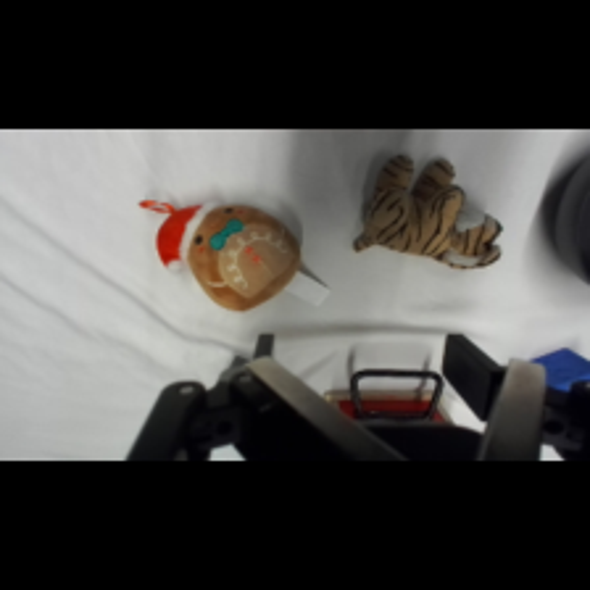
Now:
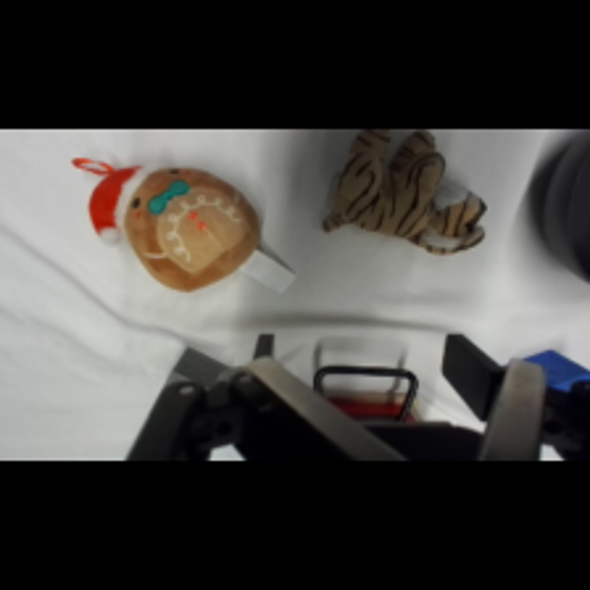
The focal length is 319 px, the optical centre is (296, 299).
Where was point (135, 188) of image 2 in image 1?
[196, 226]
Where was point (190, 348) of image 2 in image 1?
[238, 357]
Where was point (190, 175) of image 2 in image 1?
[243, 213]
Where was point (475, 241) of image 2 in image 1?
[493, 258]
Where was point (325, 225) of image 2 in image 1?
[356, 245]
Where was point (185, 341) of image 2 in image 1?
[234, 350]
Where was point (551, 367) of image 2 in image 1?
[565, 365]
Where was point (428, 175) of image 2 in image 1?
[450, 206]
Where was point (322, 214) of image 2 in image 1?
[353, 236]
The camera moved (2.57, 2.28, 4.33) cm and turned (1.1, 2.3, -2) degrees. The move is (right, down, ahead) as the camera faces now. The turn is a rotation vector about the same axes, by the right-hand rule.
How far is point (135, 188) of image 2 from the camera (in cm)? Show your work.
Same point in image 1: (196, 226)
Lens distortion: small
Corrected for the turn = (196, 226) rotated by (-1.1, -2.3, 2) degrees = (185, 228)
Parallax in x = 185 − 135 = 50 px
Pixels from centre = 185 − 296 = -111 px
Depth = (focal length × move right − pixels from centre × move ahead) ÷ parallax = (319 × 2.57 − (-111) × 4.33) ÷ 50 = (819.83 − (-480.63)) ÷ 50 = 1300.46 ÷ 50 = 26.0 cm
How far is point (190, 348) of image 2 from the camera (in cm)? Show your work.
Same point in image 1: (238, 357)
Lens distortion: small
Corrected for the turn = (238, 357) rotated by (-1.1, -2.3, 2) degrees = (222, 362)
Parallax in x = 222 − 190 = 32 px
Pixels from centre = 222 − 296 = -74 px
Depth = (focal length × move right − pixels from centre × move ahead) ÷ parallax = (319 × 2.57 − (-74) × 4.33) ÷ 32 = (819.83 − (-320.42)) ÷ 32 = 1140.25 ÷ 32 = 35.6 cm
